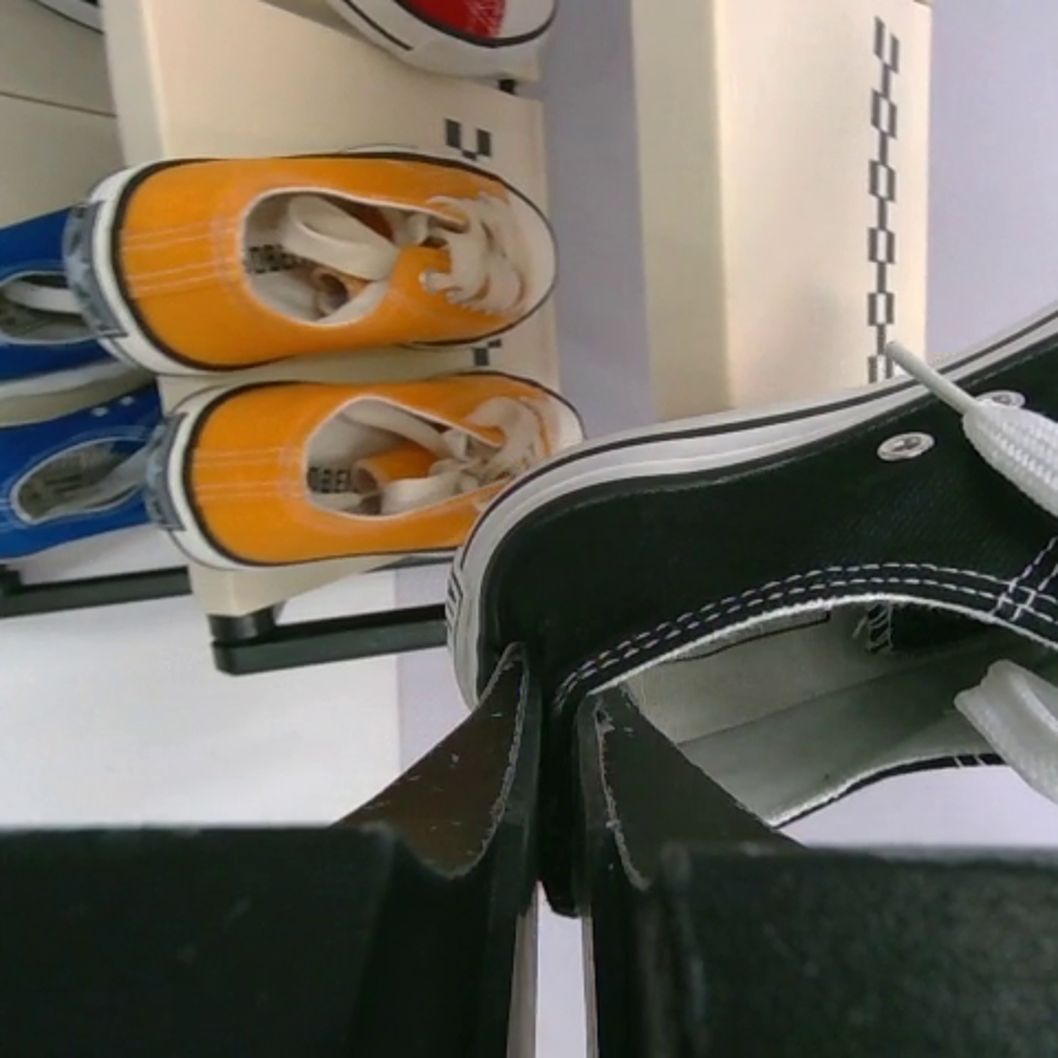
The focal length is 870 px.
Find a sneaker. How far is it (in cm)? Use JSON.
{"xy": [206, 265], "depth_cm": 23.6}
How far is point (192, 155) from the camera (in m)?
0.299
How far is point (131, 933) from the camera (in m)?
0.031
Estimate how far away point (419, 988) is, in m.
0.038
